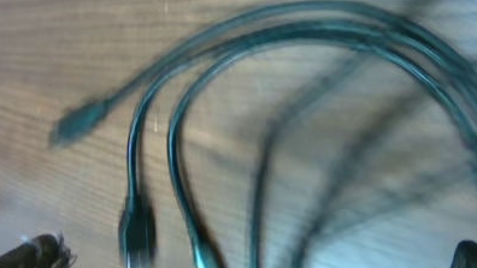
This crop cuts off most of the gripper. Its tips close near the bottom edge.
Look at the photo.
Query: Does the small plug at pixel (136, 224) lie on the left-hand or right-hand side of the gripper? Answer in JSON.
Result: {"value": "left"}
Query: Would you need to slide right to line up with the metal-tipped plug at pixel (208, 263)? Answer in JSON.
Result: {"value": false}
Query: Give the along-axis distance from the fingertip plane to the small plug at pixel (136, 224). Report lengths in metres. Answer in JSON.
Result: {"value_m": 0.077}
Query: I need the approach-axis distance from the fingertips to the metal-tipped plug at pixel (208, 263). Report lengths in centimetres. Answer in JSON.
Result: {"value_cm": 6.0}
